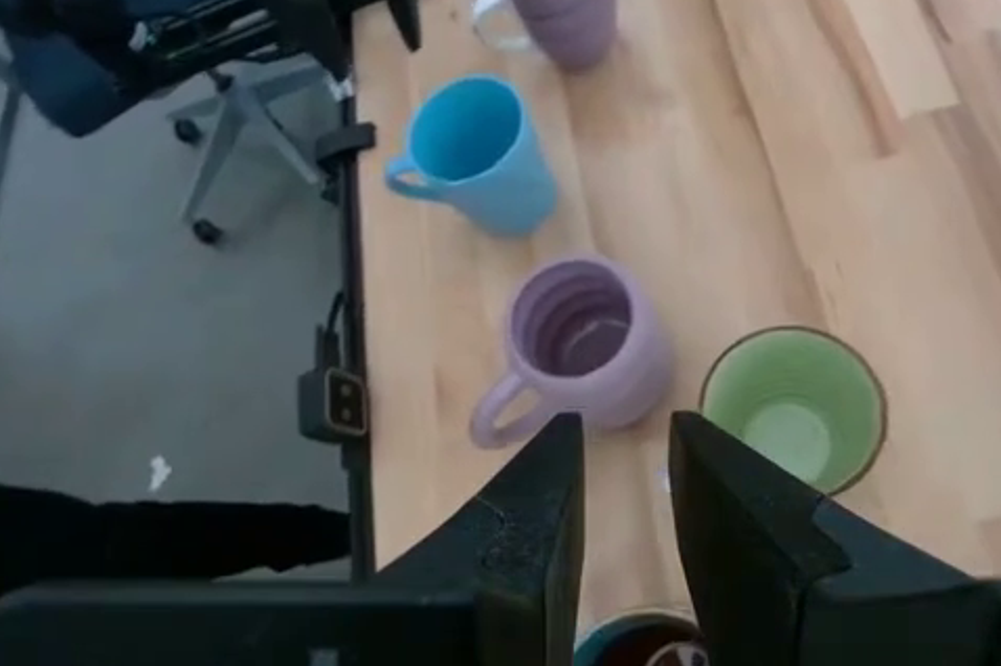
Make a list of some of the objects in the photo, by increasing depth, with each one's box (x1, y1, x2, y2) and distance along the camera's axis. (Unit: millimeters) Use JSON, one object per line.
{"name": "green cup", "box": [699, 327, 886, 494], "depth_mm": 406}
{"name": "purple mug", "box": [471, 256, 674, 448], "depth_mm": 470}
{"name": "blue mug", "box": [385, 75, 557, 237], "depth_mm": 509}

